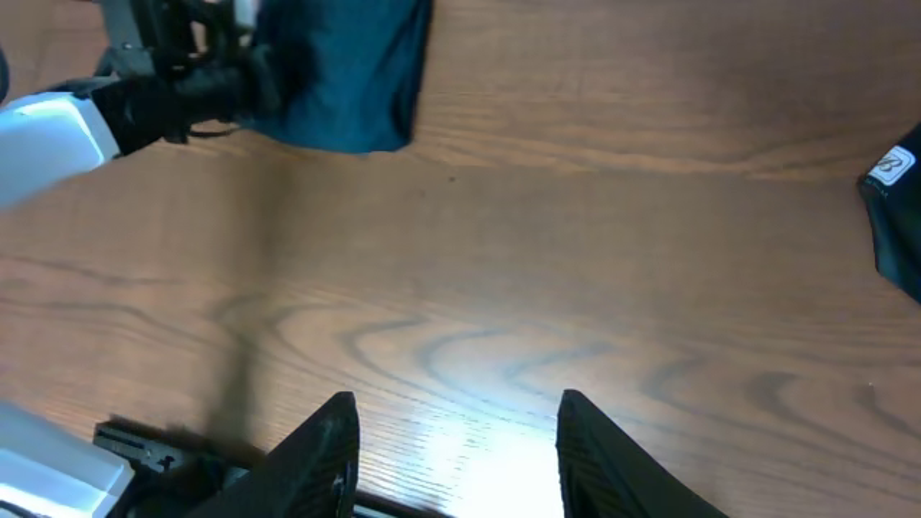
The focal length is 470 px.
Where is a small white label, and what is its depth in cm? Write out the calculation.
Location: (897, 163)
Opposite edges: (879, 180), (907, 151)
Apparent span = sqrt((907 - 879)^2 + (180 - 151)^2) = 40 px
Real span ≈ 3.5 cm
Depth = focal length * real span / apparent span = 470 * 3.5 / 40 = 41.1 cm
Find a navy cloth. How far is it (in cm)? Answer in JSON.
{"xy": [350, 42], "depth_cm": 59.1}
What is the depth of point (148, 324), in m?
0.65
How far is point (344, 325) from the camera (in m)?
0.56
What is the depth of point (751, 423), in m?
0.42
